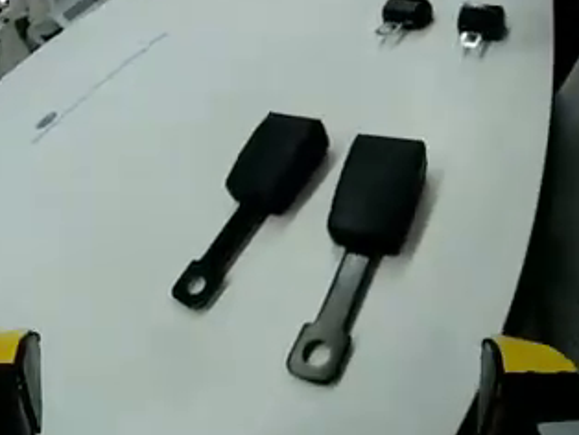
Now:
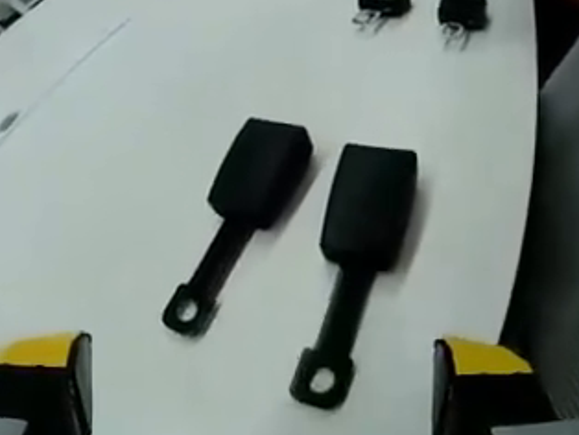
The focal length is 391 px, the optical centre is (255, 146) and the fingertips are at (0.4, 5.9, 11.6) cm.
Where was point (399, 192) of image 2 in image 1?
[407, 179]
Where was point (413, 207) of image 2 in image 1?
[422, 193]
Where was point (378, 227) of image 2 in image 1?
[385, 212]
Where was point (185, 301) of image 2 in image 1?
[195, 276]
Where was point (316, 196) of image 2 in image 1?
[328, 184]
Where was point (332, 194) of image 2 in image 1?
[341, 180]
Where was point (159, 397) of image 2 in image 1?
[161, 365]
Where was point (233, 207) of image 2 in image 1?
[248, 191]
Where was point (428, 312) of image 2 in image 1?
[434, 294]
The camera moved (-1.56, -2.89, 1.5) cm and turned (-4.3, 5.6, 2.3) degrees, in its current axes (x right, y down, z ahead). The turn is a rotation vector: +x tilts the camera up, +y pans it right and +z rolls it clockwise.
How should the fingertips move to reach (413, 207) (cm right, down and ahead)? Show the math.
In image 1: (422, 193)
Lens distortion: large, but it mostly cancels out here
Corrected for the turn = (422, 193) rotated by (4.3, -5.6, -2.3) degrees = (379, 157)
Disparity in y = 157 - 207 = -50 px
Pixels from centre = 157 - 146 = 11 px
Depth = (focal length · move down - pixels from centre · move ahead) / disparity = (391 · (-2.89) - 11 · 1.5) / (-50) = (-1129.99 - 16.5) / (-50) = -1146.49 / (-50) = 22.9 cm
Right of the camera ≈ 9.9 cm
Down from the camera ≈ 3.8 cm
From the fingertips = (right, down, depth) - fingertips = (9.9, 3.8, 22.9) - (0.4, 5.9, 11.6) = (9.5, -2.1, 11.3) cm
Between the fingers? no
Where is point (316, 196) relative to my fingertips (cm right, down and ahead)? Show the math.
In image 1: (328, 184)
Lens distortion: small
Corrected for the turn = (328, 184) rotated by (4.3, -5.6, -2.3) degrees = (290, 152)
Disparity in y = 152 - 196 = -44 px
Pixels from centre = 152 - 146 = 6 px
Depth = (focal length · move down - pixels from centre · move ahead) / disparity = (391 · (-2.89) - 6 · 1.5) / (-44) = (-1129.99 - 9) / (-44) = -1138.99 / (-44) = 25.9 cm
Right of the camera = (x - centre x) · depth / focal length = (316 - 255) · 25.9 / 391 = 4.0 cm
Down from the camera = (y - centre y) · depth / focal length = (196 - 146) · 25.9 / 391 = 3.3 cm
From the fingertips = (right, down, depth) - fingertips = (4.0, 3.3, 25.9) - (0.4, 5.9, 11.6) = (3.6, -2.6, 14.3) cm
Between the fingers? no
